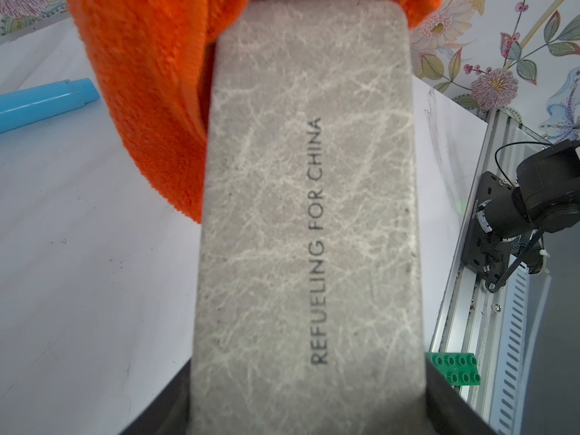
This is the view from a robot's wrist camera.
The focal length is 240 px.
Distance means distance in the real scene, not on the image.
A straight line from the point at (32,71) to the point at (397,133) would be 50.9 cm long.
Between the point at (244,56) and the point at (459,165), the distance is 49.2 cm.
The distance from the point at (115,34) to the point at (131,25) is 0.6 cm.
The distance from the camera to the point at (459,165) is 43.6 cm.
